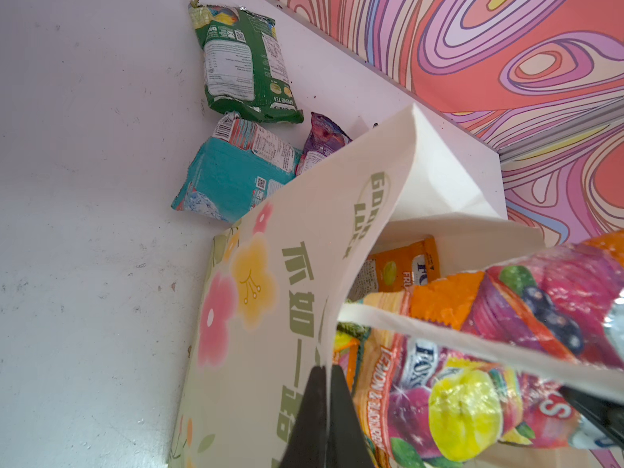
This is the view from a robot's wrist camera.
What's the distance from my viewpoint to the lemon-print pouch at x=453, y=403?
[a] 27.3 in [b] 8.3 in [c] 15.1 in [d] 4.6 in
[d]
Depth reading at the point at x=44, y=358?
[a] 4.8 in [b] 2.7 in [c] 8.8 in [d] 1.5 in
[c]
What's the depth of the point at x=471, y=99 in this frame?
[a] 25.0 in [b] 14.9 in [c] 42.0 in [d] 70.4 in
[a]
